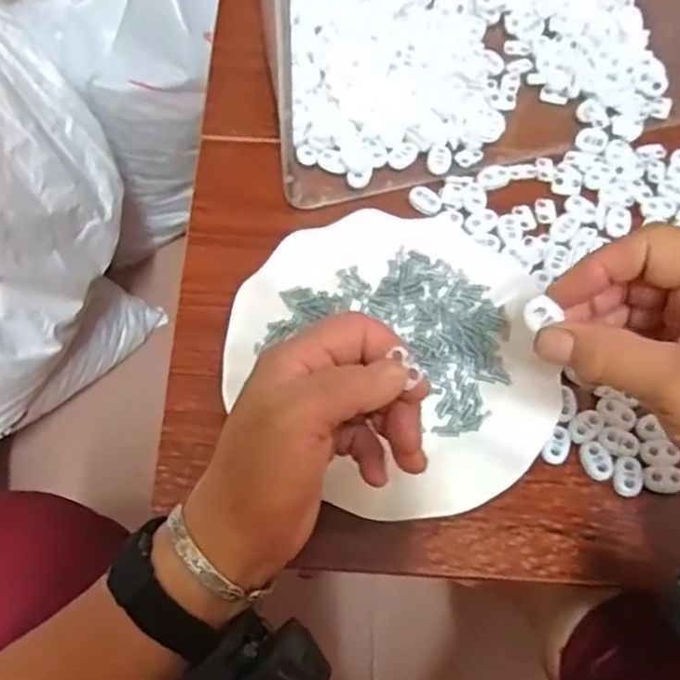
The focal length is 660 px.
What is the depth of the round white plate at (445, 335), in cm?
37.8
